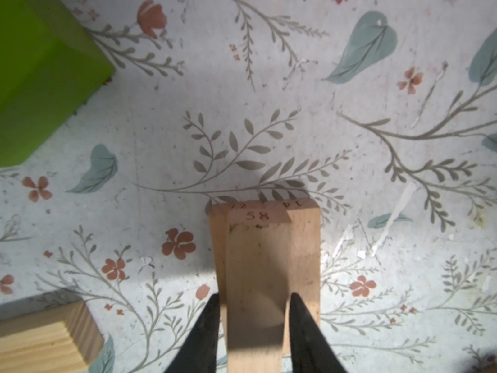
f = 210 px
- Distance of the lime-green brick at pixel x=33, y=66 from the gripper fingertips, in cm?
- About 11.0 cm.
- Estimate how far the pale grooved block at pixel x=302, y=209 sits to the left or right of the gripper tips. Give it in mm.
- 22 mm to the right.
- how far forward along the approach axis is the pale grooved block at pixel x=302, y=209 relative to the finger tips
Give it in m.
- About 0.017 m.
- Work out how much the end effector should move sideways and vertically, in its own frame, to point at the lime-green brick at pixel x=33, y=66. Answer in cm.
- 6.4 cm to the left, then 9.0 cm up.
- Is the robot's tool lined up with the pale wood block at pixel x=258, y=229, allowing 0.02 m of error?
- Nope.
